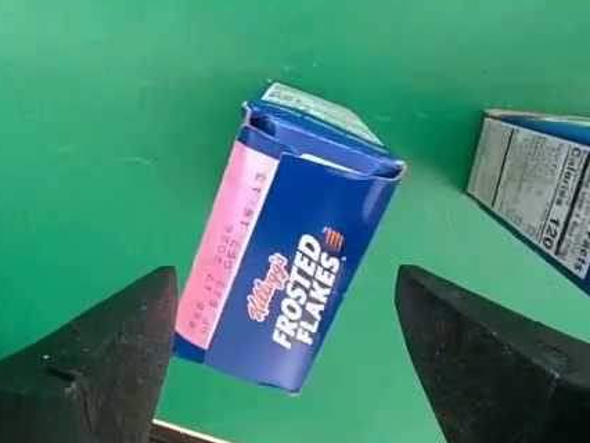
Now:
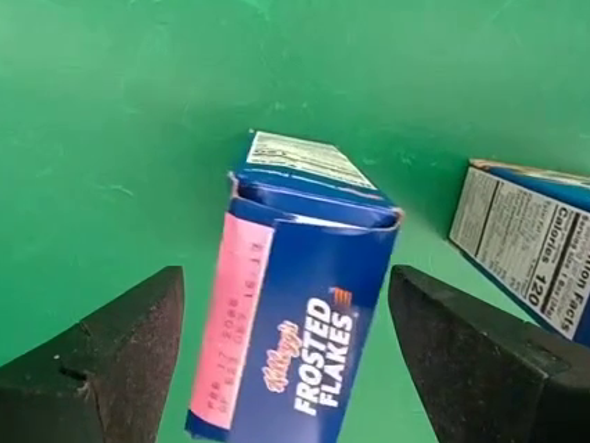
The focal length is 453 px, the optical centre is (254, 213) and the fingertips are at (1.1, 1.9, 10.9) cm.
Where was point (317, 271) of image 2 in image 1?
[315, 210]
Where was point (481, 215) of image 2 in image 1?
[497, 165]
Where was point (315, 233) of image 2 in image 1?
[318, 171]
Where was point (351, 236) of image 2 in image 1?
[352, 180]
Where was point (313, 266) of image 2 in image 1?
[312, 205]
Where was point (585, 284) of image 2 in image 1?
out of view
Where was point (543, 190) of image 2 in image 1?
[557, 132]
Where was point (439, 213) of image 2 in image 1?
[456, 167]
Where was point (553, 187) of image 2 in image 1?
[567, 129]
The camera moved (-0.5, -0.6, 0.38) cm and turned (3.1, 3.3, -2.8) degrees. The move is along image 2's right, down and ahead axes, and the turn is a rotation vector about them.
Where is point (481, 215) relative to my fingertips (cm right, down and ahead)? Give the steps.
Same point in image 1: (497, 165)
Lens distortion: small
With the camera's turn undone = (497, 165) rotated by (-3.1, -3.3, 2.8) degrees = (465, 202)
Disparity in x = 465 − 481 = -16 px
Pixels from centre = 465 − 254 = 211 px
Depth = (focal length × move right − pixels from centre × move ahead) ÷ disparity = (453 × (-0.5) − 211 × 0.38) ÷ (-16) = (-226.5 − 80.18) ÷ (-16) = -306.68 ÷ (-16) = 19.2 cm
Right of the camera = (x − centre x) × depth ÷ focal length = (481 − 254) × 19.2 ÷ 453 = 9.6 cm
Down from the camera = (y − centre y) × depth ÷ focal length = (215 − 213) × 19.2 ÷ 453 = 0.1 cm
From the fingertips = (right, down, depth) − fingertips = (9.6, 0.1, 19.2) − (1.1, 1.9, 10.9) = (8.5, -1.8, 8.3) cm
Would the fingertips close on that exact spot? no
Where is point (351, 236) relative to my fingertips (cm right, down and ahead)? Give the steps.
Same point in image 1: (352, 180)
Lens distortion: small
With the camera's turn undone = (352, 180) rotated by (-3.1, -3.3, 2.8) degrees = (326, 209)
Disparity in y = 209 − 236 = -27 px
Pixels from centre = 209 − 213 = -4 px
Depth = (focal length × move down − pixels from centre × move ahead) ÷ disparity = (453 × (-0.6) − (-4) × 0.38) ÷ (-27) = (-271.8 − (-1.52)) ÷ (-27) = -270.28 ÷ (-27) = 10.0 cm
Right of the camera = (x − centre x) × depth ÷ focal length = (351 − 254) × 10.0 ÷ 453 = 2.1 cm
Down from the camera = (y − centre y) × depth ÷ focal length = (236 − 213) × 10.0 ÷ 453 = 0.5 cm
From the fingertips = (right, down, depth) − fingertips = (2.1, 0.5, 10.0) − (1.1, 1.9, 10.9) = (1.0, -1.4, -0.9) cm
Would the fingertips close on that exact spot? maybe
